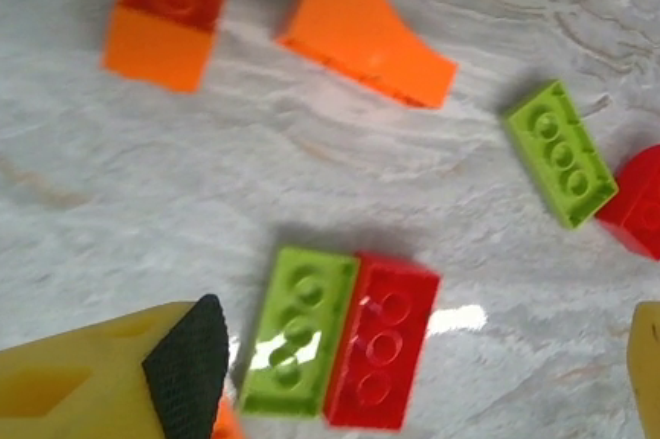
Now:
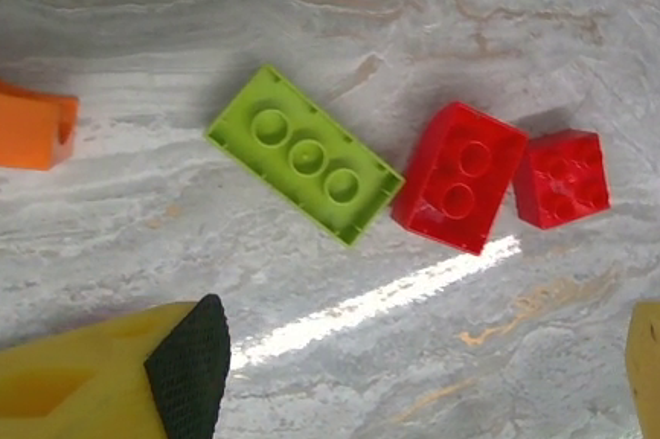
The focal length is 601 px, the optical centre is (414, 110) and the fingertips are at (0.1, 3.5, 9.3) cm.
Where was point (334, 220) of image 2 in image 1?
[561, 208]
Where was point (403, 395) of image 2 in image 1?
[560, 363]
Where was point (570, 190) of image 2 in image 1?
out of view
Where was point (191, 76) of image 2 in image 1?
[496, 74]
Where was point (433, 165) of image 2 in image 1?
[646, 185]
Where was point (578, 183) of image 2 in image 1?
out of view
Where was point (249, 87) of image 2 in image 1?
[543, 93]
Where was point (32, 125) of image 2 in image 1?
[441, 76]
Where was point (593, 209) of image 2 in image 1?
out of view
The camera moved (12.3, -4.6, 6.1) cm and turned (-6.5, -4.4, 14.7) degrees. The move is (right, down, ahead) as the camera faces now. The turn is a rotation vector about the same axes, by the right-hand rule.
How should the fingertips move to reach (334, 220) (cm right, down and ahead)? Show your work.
Same point in image 1: (561, 208)
Lens distortion: small
With the camera's turn undone = (561, 208) rotated by (6.5, 4.4, -14.7) degrees = (621, 94)
Shift in x = 621 − 334 = 287 px
Pixels from centre = 621 − 414 = 207 px
Depth = (focal length × move right − pixels from centre × move ahead) / shift = (601 × 12.3 − 207 × 6.1) / 287 = (7392.3 − 1262.7) / 287 = 6129.6 / 287 = 21.4 cm
Right of the camera = (x − centre x) × depth / focal length = (334 − 414) × 21.4 / 601 = -2.8 cm
Down from the camera = (y − centre y) × depth / focal length = (220 − 110) × 21.4 / 601 = 3.9 cm
From the fingertips = (right, down, depth) − fingertips = (-2.8, 3.9, 21.4) − (0.1, 3.5, 9.3) = (-2.9, 0.4, 12.1) cm
Between the fingers? no
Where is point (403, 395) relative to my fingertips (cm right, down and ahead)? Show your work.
Same point in image 1: (560, 363)
Lens distortion: small
With the camera's turn undone = (560, 363) rotated by (6.5, 4.4, -14.7) degrees = (654, 242)
Shift in x = 654 − 403 = 251 px
Pixels from centre = 654 − 414 = 240 px
Depth = (focal length × move right − pixels from centre × move ahead) / shift = (601 × 12.3 − 240 × 6.1) / 251 = (7392.3 − 1464) / 251 = 5928.3 / 251 = 23.6 cm
Right of the camera = (x − centre x) × depth / focal length = (403 − 414) × 23.6 / 601 = -0.4 cm
Down from the camera = (y − centre y) × depth / focal length = (395 − 110) × 23.6 / 601 = 11.2 cm
From the fingertips = (right, down, depth) − fingertips = (-0.4, 11.2, 23.6) − (0.1, 3.5, 9.3) = (-0.5, 7.7, 14.3) cm
Between the fingers? no
